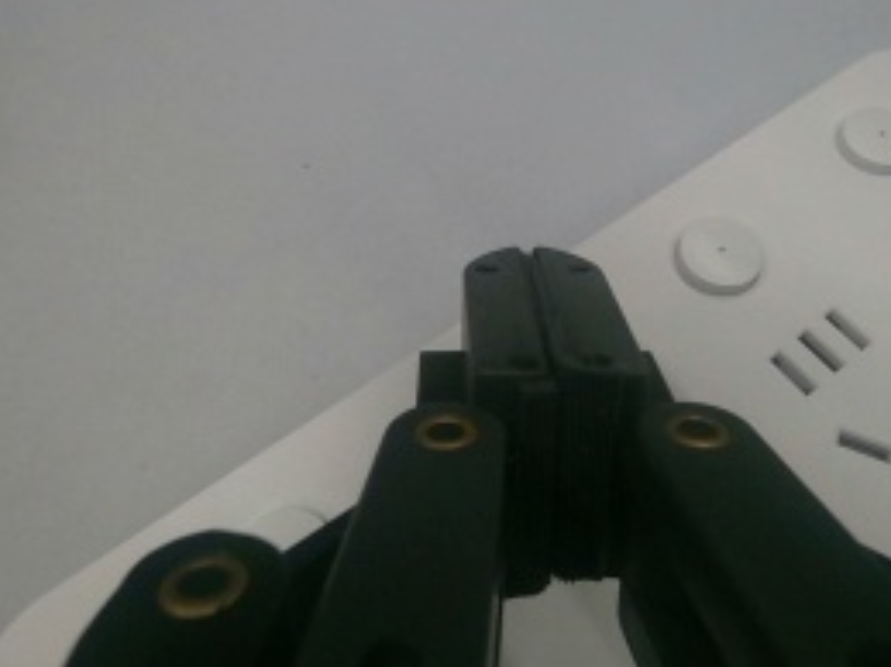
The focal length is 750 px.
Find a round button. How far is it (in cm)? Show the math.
Position in the image: (717, 256)
Opposite edges: (675, 256), (761, 256)
Apparent size = 761 - 675 = 86 px
Physical size ≈ 1.4 cm
Distance = focal length × physical size / apparent size = 750 × 1.4 / 86 = 12.2 cm
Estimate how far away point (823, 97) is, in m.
0.146
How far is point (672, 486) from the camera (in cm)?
6.5
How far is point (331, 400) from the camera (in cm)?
15.1
